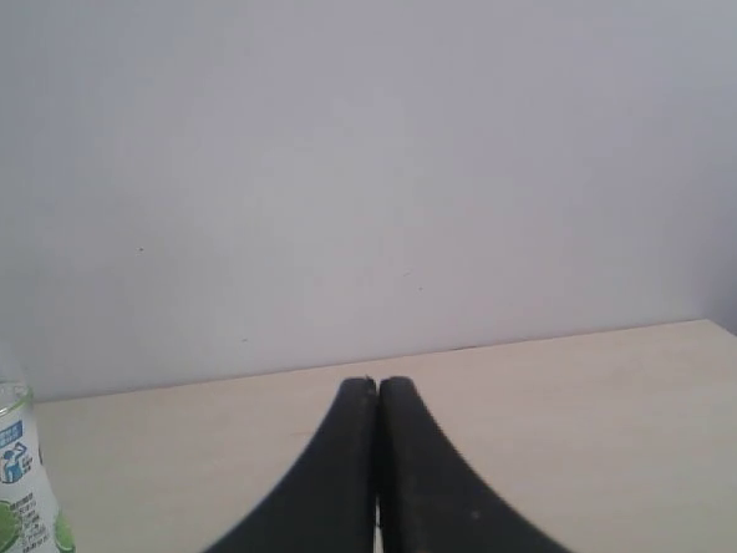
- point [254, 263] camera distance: 65.6 cm.
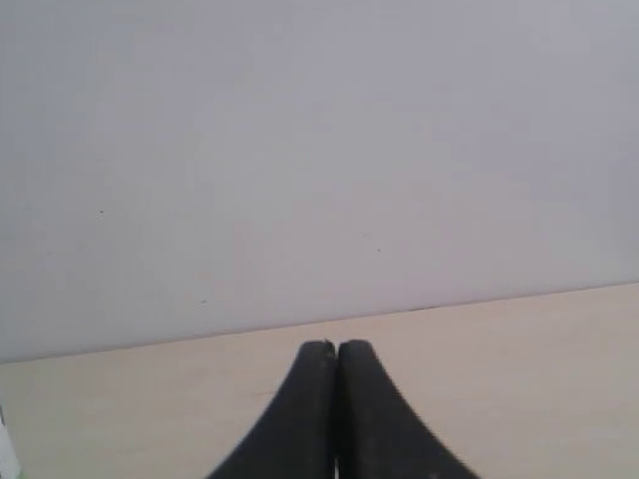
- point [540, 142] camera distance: 64.5 cm.
